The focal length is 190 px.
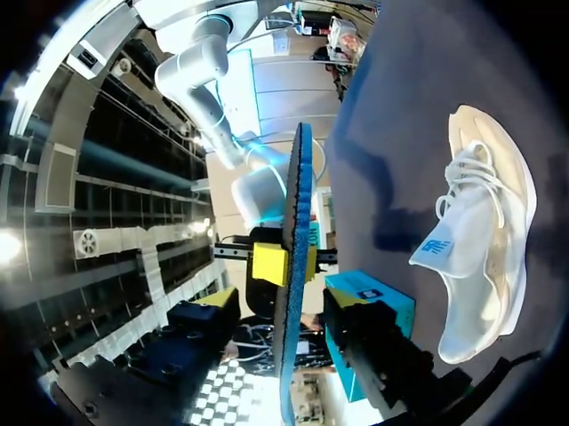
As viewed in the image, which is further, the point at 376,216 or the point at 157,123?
the point at 157,123

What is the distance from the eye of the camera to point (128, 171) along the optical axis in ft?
12.507

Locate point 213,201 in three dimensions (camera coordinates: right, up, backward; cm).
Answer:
(-84.6, 19.2, -219.3)

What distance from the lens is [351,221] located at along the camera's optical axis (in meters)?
0.714

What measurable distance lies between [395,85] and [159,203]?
6.365 meters

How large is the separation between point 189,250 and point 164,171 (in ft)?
9.952

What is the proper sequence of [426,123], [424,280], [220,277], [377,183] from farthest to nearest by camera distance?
[220,277]
[377,183]
[424,280]
[426,123]

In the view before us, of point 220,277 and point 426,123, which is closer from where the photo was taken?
point 426,123

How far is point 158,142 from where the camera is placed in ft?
15.511

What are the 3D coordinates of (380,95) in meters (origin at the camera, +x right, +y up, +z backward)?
(0.238, 0.299, -0.342)

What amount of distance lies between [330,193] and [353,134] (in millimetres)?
1254

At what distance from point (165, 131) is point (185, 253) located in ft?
14.373

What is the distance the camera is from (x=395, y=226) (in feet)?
1.299

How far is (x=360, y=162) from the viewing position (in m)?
0.553

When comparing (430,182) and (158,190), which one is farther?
(158,190)

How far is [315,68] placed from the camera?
6.816ft

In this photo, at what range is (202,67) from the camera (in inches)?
11.52

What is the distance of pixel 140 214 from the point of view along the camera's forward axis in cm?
424.4

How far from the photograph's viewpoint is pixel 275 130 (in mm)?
2084

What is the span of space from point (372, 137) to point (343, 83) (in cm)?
234.0

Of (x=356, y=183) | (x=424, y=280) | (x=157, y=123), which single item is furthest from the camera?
(x=157, y=123)

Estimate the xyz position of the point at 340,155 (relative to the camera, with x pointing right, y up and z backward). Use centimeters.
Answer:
(24.4, 26.4, -74.5)

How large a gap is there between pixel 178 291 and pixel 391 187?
6.556 meters
